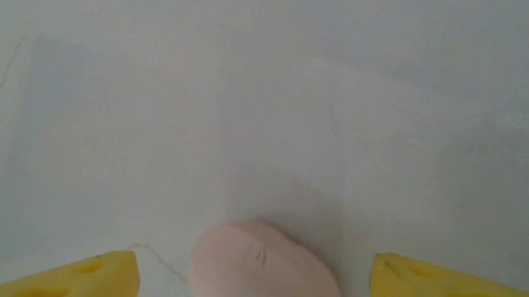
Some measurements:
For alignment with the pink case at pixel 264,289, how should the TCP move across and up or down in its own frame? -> Right 0.4cm, down 2.3cm.
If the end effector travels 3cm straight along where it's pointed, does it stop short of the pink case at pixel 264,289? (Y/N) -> N.
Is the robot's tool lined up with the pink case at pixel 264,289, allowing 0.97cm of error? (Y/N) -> N.
